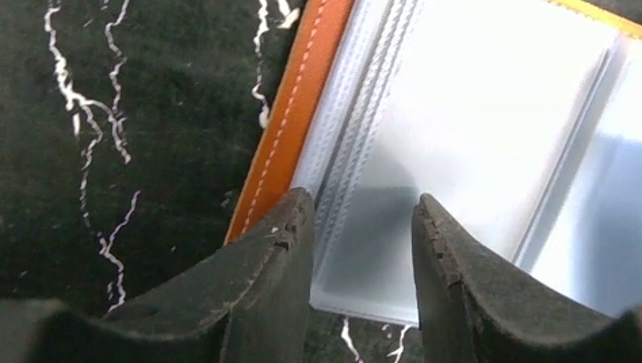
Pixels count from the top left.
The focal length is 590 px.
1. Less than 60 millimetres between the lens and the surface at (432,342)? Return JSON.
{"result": false}
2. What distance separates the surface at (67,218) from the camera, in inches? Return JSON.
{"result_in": 6.4}
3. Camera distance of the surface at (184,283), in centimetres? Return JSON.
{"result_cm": 9.2}
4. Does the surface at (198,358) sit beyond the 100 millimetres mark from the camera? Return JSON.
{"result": false}
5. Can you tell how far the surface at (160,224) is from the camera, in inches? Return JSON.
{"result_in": 6.5}
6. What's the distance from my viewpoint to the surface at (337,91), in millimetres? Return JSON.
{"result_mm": 148}
